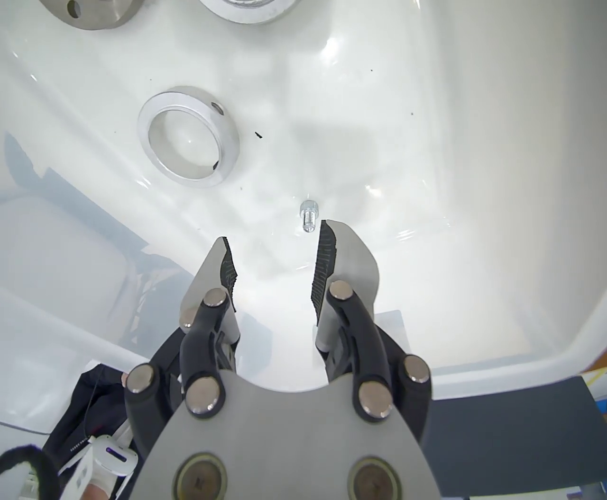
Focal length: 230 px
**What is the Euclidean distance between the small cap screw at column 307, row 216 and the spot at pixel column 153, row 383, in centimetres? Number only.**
11.6

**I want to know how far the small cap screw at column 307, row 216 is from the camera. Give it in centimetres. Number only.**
15.2

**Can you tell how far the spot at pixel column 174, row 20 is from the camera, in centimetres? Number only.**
9.0

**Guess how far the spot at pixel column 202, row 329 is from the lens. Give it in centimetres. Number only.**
7.6

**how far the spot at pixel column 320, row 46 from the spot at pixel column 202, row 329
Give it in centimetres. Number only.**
12.1

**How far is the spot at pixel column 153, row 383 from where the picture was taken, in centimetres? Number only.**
6.4

